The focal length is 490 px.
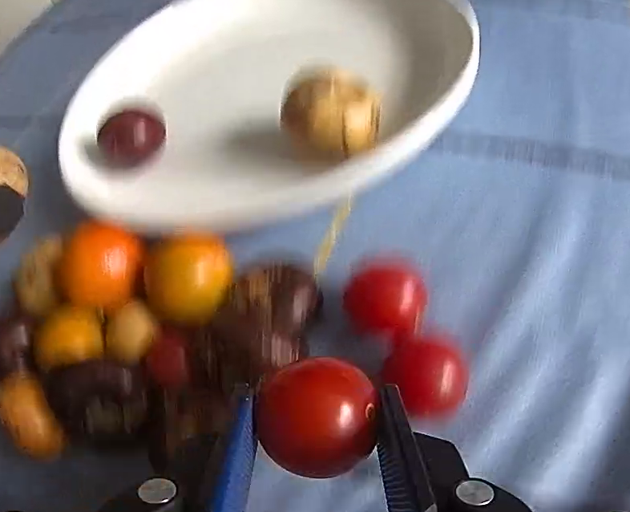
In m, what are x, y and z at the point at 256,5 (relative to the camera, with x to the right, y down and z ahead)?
(-0.045, -0.193, 0.344)

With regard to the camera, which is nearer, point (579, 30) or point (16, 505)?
point (16, 505)

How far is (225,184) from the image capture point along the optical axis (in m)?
0.248

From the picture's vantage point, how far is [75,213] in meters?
0.286

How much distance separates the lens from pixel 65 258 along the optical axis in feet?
0.678

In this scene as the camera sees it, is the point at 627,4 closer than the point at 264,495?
No

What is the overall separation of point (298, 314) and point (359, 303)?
24 mm

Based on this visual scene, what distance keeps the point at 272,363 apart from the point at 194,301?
0.048 metres

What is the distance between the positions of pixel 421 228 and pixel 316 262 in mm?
49

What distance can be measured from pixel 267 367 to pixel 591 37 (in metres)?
0.288

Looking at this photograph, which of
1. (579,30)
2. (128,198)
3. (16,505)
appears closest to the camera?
(16,505)

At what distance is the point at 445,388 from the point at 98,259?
0.500 ft

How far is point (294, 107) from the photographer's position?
21.8 centimetres

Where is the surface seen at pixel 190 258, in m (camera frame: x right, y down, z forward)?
(-0.050, 0.001, 0.195)

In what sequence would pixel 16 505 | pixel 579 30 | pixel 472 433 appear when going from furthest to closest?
pixel 579 30 > pixel 16 505 > pixel 472 433

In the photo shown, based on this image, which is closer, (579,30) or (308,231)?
(308,231)

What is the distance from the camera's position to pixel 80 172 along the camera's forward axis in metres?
0.252

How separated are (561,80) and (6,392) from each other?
12.86 inches

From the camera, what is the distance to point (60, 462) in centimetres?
19.1

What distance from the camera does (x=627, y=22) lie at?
270 mm

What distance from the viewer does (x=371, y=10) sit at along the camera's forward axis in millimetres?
310

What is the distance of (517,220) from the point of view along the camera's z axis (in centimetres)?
20.5

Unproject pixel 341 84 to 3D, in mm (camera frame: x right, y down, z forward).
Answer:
(12, -78, 215)
